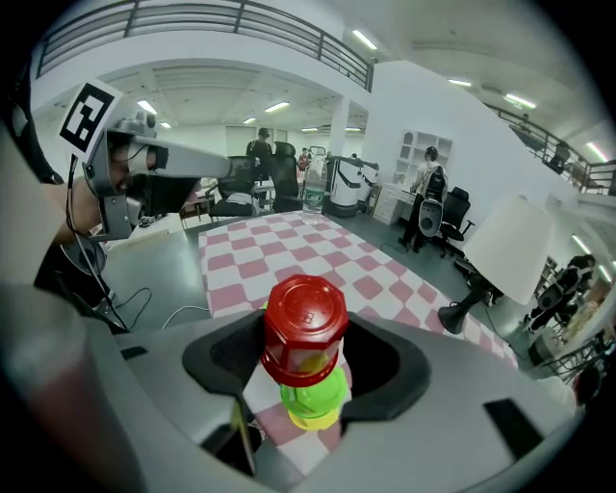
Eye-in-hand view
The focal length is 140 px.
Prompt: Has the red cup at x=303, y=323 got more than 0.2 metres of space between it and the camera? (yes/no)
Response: No

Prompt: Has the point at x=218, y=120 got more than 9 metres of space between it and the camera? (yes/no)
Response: No

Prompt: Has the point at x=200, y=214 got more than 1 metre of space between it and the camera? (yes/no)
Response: Yes

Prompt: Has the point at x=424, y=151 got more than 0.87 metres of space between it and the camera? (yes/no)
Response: Yes

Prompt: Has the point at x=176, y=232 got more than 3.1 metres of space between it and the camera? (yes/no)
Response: No

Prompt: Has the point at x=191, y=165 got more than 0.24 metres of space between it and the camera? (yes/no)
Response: No

